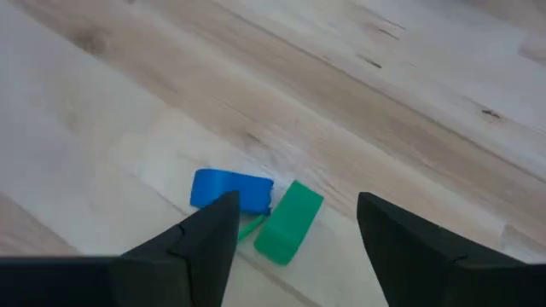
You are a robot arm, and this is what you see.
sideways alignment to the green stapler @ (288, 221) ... 4 millimetres left.
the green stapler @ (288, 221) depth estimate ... 123 millimetres.
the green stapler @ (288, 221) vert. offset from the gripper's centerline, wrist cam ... 15 millimetres down.
